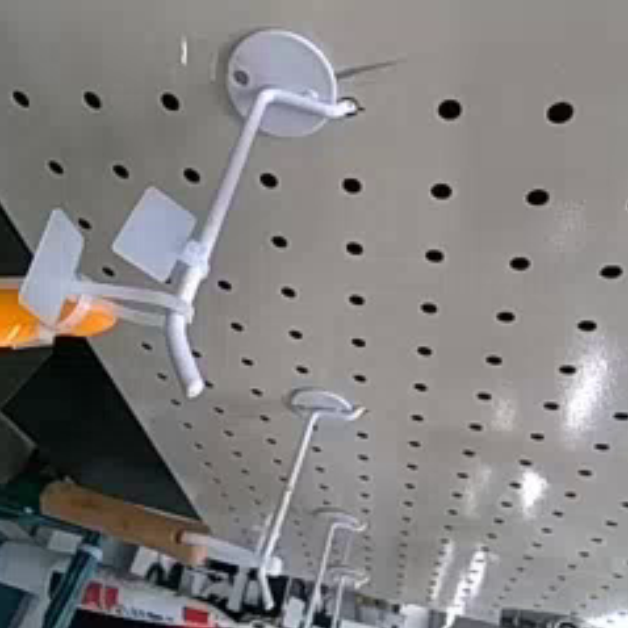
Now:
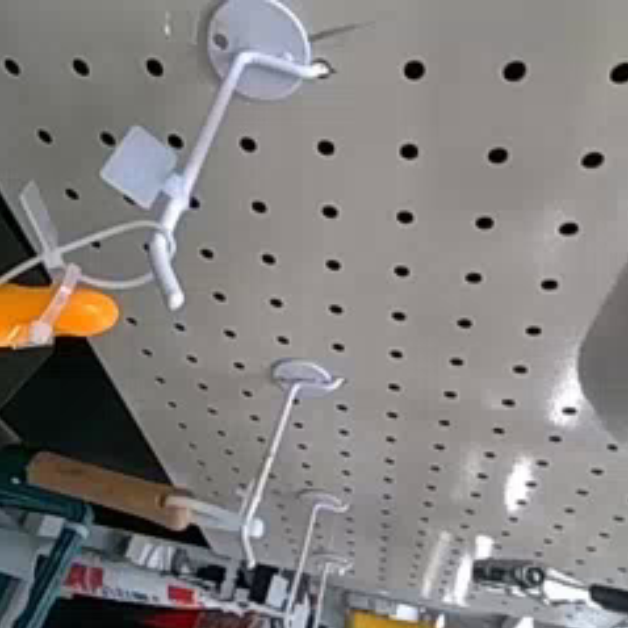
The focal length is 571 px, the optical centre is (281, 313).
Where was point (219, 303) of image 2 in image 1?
[237, 333]
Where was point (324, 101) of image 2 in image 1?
[351, 139]
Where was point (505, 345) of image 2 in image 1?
[536, 382]
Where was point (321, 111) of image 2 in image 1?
[348, 149]
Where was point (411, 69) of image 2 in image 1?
[446, 109]
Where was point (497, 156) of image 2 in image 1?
[537, 198]
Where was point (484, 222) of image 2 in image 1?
[520, 262]
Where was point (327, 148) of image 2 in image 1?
[353, 186]
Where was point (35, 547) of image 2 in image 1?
[49, 564]
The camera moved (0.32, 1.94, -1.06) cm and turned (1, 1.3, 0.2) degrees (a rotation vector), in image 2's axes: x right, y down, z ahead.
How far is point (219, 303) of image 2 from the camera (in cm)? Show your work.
In image 1: (237, 333)
Lens distortion: small
Corrected for the turn = (237, 333) rotated by (-1, -1.3, -0.2) degrees = (224, 343)
Disparity in y = 343 - 303 = 40 px
Pixels from centre = 343 - 313 = 30 px
Depth = (focal length * move down - pixels from centre * move ahead) / disparity = (571 * 1.94 - 30 * (-1.06)) / 40 = (1107.74 - (-31.8)) / 40 = 1139.54 / 40 = 28.5 cm
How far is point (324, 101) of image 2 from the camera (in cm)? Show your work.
In image 1: (351, 139)
Lens distortion: small
Corrected for the turn = (351, 139) rotated by (-1, -1.3, -0.2) degrees = (337, 150)
Disparity in y = 150 - 101 = 49 px
Pixels from centre = 150 - 313 = -163 px
Depth = (focal length * move down - pixels from centre * move ahead) / disparity = (571 * 1.94 - (-163) * (-1.06)) / 49 = (1107.74 - 172.78) / 49 = 934.96 / 49 = 19.1 cm
